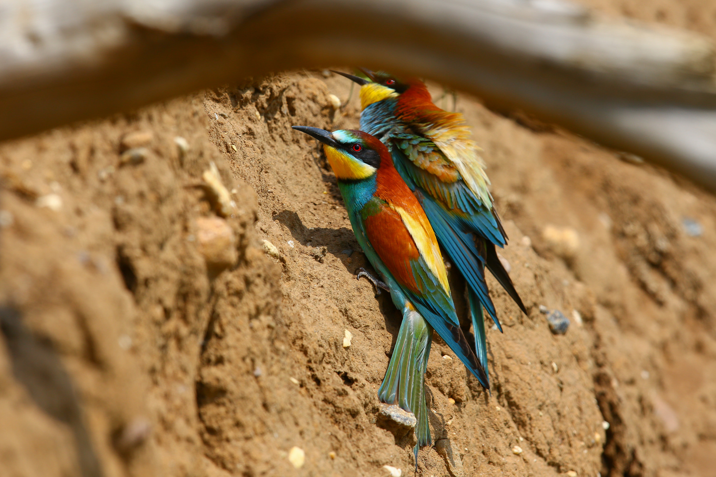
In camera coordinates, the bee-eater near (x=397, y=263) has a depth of 25 in.
